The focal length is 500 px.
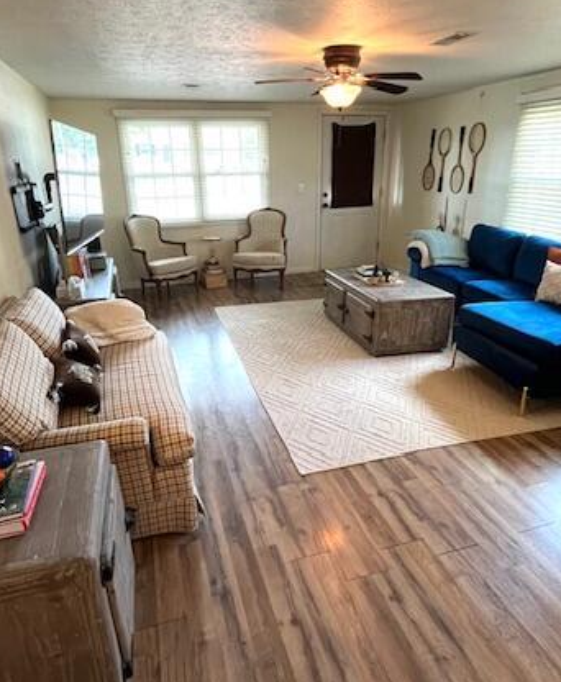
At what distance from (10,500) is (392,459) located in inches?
78.0

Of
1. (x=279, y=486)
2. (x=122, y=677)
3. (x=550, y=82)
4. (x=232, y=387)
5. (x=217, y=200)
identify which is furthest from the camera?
(x=217, y=200)

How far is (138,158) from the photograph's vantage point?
6.65 metres

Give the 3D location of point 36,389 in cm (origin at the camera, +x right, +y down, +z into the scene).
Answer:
(-104, 22, 213)

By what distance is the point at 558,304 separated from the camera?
3796 mm

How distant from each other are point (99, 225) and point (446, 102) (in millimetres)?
4264

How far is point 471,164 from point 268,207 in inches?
106

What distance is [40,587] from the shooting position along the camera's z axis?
122 cm

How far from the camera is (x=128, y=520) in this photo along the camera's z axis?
1926 mm

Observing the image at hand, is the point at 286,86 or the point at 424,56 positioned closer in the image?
the point at 424,56

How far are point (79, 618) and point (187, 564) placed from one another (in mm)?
793

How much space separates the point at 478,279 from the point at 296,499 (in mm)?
3355

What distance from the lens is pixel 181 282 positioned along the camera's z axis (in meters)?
7.03

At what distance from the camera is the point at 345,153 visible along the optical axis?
7372mm

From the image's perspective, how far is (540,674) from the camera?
150cm

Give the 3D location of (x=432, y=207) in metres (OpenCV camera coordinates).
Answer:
(1.97, -1.68, 6.72)

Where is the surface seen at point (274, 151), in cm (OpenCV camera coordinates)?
(-7, -249, 707)

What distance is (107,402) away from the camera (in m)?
2.42

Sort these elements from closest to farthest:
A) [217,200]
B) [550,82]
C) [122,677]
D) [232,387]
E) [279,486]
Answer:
[122,677]
[279,486]
[232,387]
[550,82]
[217,200]

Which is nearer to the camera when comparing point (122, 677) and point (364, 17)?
point (122, 677)

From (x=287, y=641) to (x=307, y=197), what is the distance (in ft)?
21.4

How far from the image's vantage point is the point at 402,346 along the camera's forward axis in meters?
4.30
